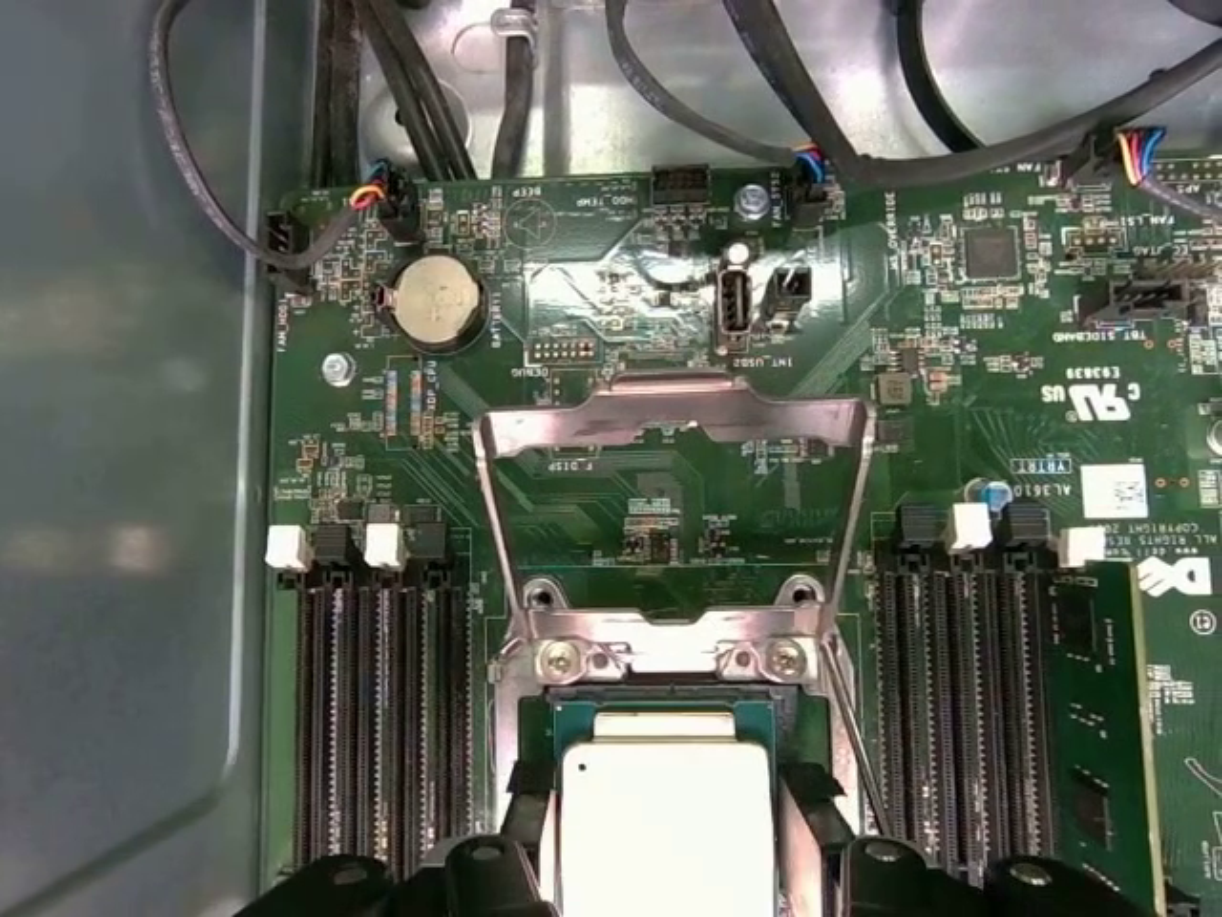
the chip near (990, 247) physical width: 12 mm
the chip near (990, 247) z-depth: 165 mm
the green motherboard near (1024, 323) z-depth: 163 mm
